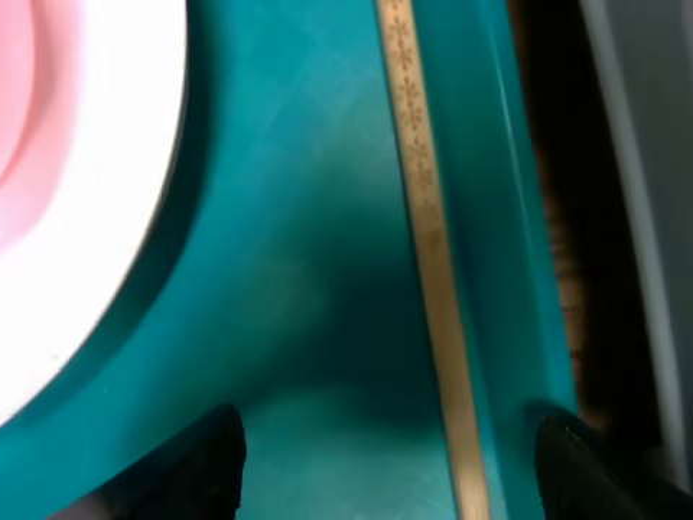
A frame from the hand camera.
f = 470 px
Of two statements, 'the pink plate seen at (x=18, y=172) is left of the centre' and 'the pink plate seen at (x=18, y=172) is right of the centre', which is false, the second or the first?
the second
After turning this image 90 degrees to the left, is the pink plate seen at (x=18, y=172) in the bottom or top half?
bottom
